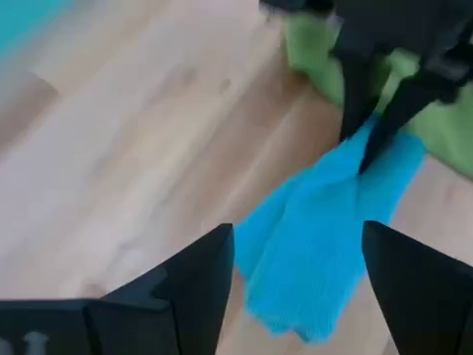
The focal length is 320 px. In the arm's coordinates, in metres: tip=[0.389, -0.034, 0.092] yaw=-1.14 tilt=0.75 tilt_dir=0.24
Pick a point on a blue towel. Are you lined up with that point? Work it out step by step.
Blue towel: pixel (300, 261)
Where the gripper would land if lowered vertically: (262, 264)
Error right in the image ≈ 0.021 m
Error up in the image ≈ 0.001 m
Image right, in the arm's axes = (cos(yaw), sin(yaw)) = (cos(-1.14), sin(-1.14)) = (0.418, -0.909)
Image up, in the arm's axes = (-sin(yaw), cos(yaw)) = (0.909, 0.418)
Move = error right * image right + error up * image up = 0.021 * (0.418, -0.909) + 0.001 * (0.909, 0.418) = (0.010, -0.019) m
New position = tip + move = (0.389, -0.034) + (0.010, -0.019) = (0.399, -0.053) m
Distance to move = sqrt(0.010^2 + (-0.019)^2) = 0.021 m
Lined up (within 0.02 m)? 0.021 >= 0.02, so no
